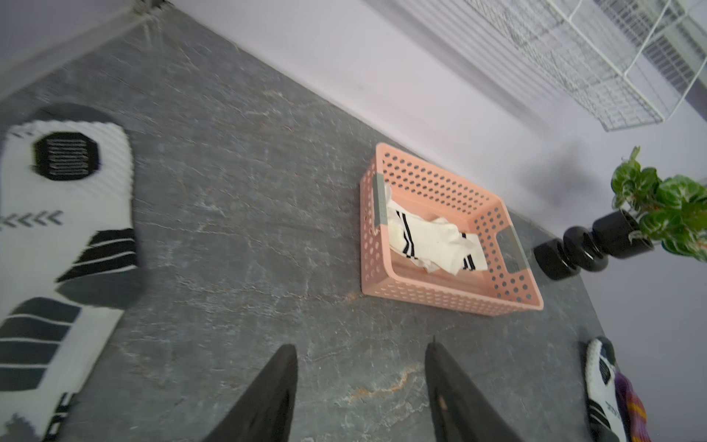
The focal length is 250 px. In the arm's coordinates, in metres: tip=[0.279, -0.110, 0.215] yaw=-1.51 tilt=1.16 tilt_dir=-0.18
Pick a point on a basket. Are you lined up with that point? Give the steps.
Basket: at (499, 290)
Spot straight below the gripper: (253, 390)
Error right in the picture ≈ 0.383 m
Error up in the picture ≈ 0.150 m
Picture right, in the arm's axes = (cos(yaw), sin(yaw)) = (cos(-1.51), sin(-1.51)) = (0.061, -0.998)
Picture up, in the arm's axes = (-sin(yaw), cos(yaw)) = (0.998, 0.061)
Move = error right * picture right + error up * picture up = 0.383 * (0.061, -0.998) + 0.150 * (0.998, 0.061) = (0.173, -0.373) m
Target = tip + move = (0.279, -0.110) + (0.173, -0.373) = (0.452, -0.483) m
Distance to move = sqrt(0.173^2 + (-0.373)^2) = 0.411 m
Lined up (within 0.02 m)? 0.411 >= 0.02, so no
